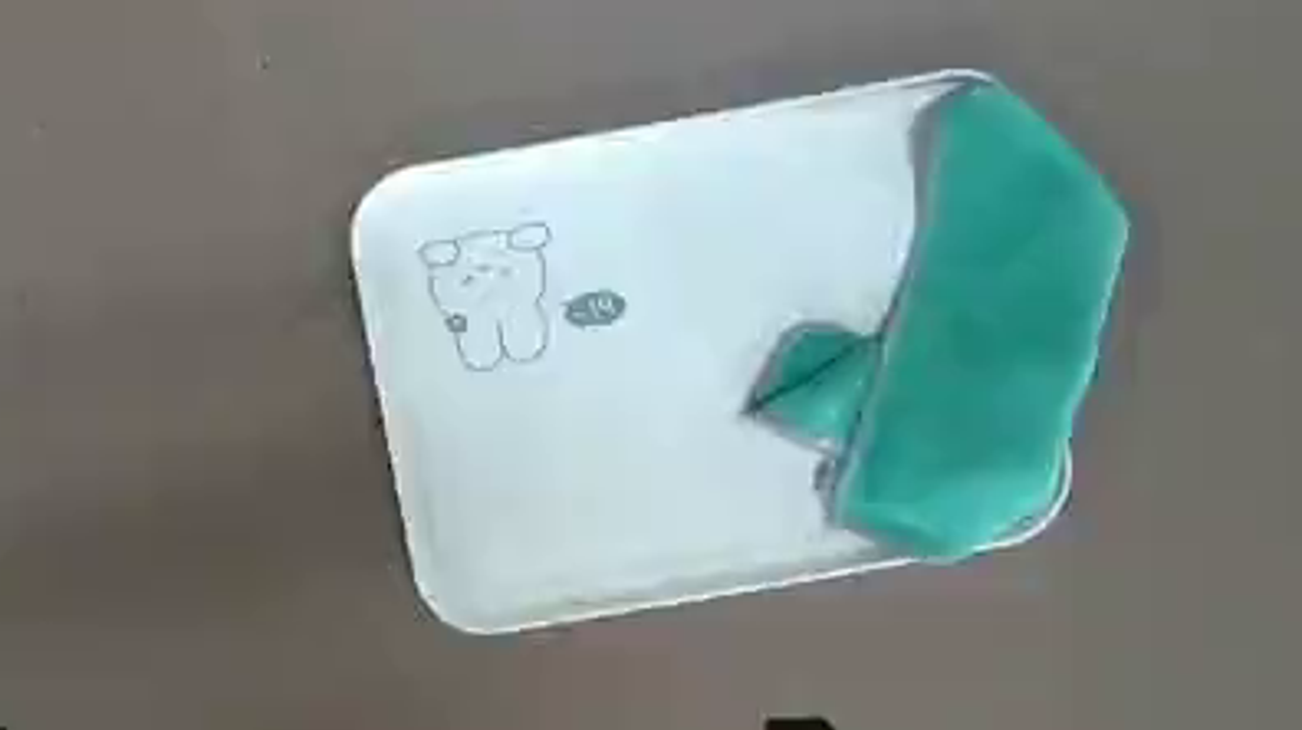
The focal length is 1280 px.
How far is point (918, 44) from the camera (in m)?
0.569
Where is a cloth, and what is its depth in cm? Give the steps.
Pixel: (978, 317)
Edges: (855, 528), (1084, 160)
Apparent span = sqrt((1084 - 855)^2 + (528 - 160)^2) = 433 px
Physical span: about 19.1 cm
Distance from the camera = focal length * physical span / apparent span = 1280 * 19.1 / 433 = 56.5 cm
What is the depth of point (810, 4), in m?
0.567
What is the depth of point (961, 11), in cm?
56.7
